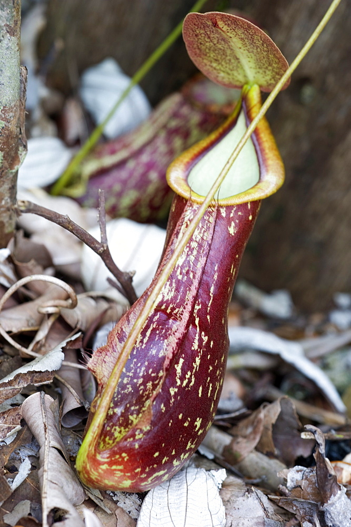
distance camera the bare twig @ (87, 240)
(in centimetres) Approx. 21.4 centimetres.
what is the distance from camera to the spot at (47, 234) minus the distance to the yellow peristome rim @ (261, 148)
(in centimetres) Approx. 5.1 centimetres.
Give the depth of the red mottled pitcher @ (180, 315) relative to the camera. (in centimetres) Approx. 20.1 centimetres.
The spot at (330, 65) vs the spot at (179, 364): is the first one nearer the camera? Nope.
